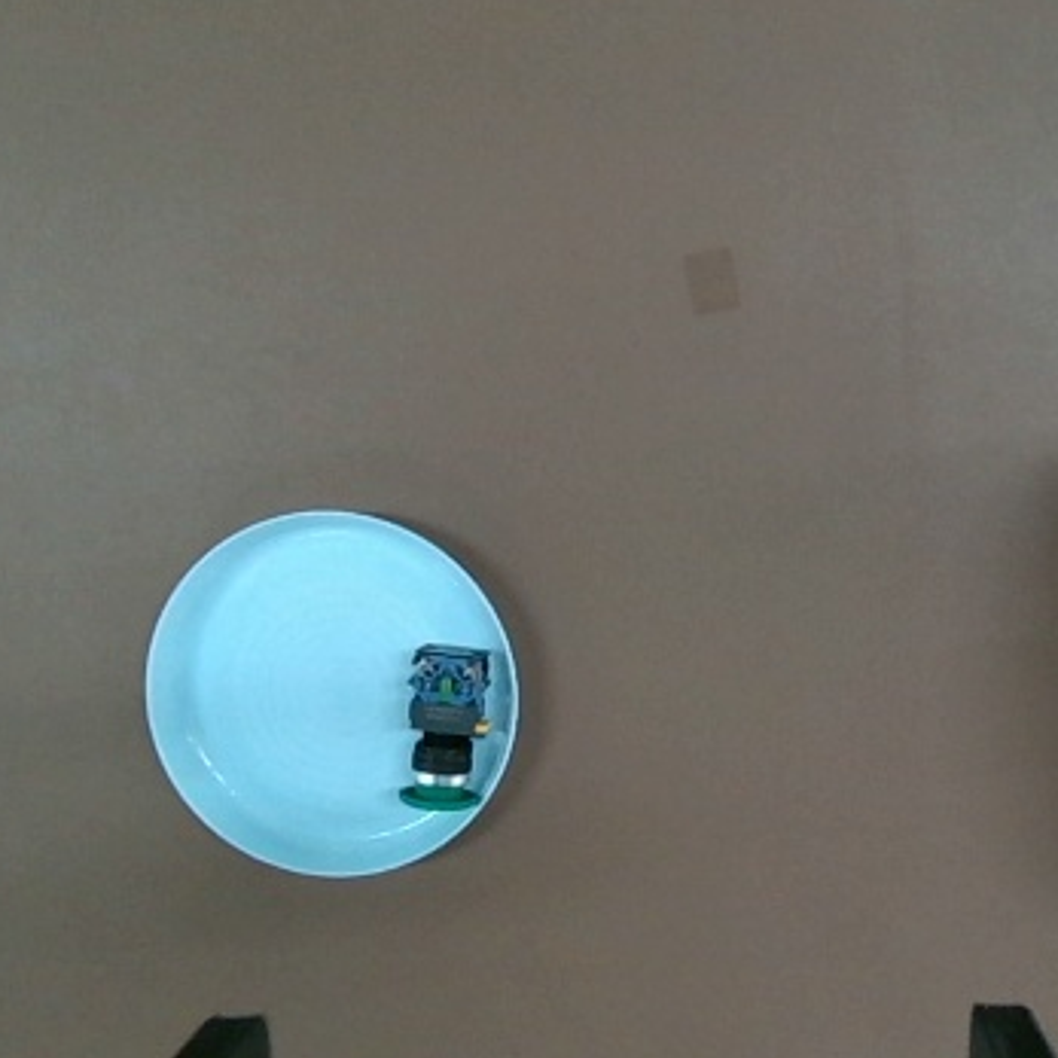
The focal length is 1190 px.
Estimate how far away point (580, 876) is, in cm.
61.1
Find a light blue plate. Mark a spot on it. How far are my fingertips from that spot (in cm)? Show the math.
Where the fingertips would meet: at (627, 1030), depth ≈ 16.4 cm
Light blue plate: at (282, 724), depth ≈ 60.0 cm
Forward = object depth - fingertip depth = 60.0 - 16.4 = 43.6 cm
Right of the fingertips ≈ -20.3 cm
Down from the fingertips ≈ 0.9 cm
Distance = √(forward² + right² + down²) = √(43.6² + (-20.3)² + 0.9²) = 48.1 cm
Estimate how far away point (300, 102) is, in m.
0.570
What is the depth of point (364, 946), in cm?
61.5
